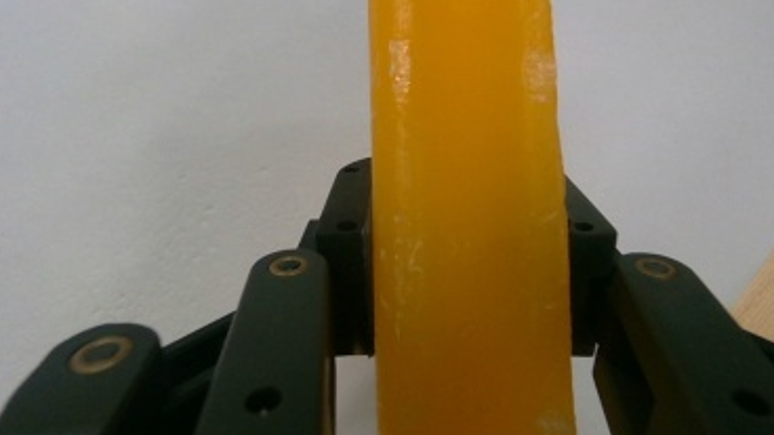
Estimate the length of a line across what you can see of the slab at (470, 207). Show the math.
Physical span ≈ 3.2 cm
Edge pixels: (372, 211), (563, 204)
Span in pixels = √((563 - 372)² + (211 - 204)²) = 191 px
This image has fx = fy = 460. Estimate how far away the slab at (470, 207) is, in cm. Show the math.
Distance from the camera = focal length × physical span / span in pixels = 460 × 3.2 / 191 = 7.7 cm
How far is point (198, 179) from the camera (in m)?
0.16
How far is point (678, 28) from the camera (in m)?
0.19
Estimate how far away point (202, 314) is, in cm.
15.5
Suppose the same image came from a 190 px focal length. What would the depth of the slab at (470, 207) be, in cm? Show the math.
Distance from the camera = focal length × physical span / span in pixels = 190 × 3.2 / 191 = 3.2 cm
